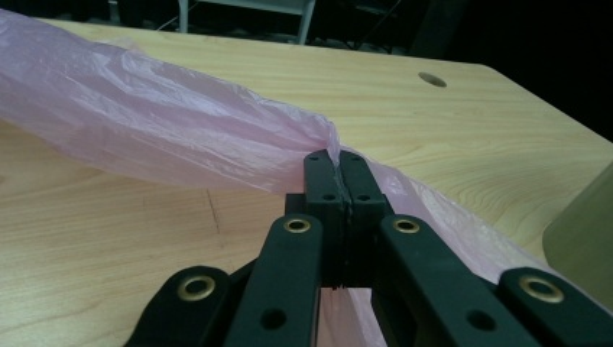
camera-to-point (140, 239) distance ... 7.1 in
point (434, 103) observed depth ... 17.4 in
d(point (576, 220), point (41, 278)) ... 13.8 in
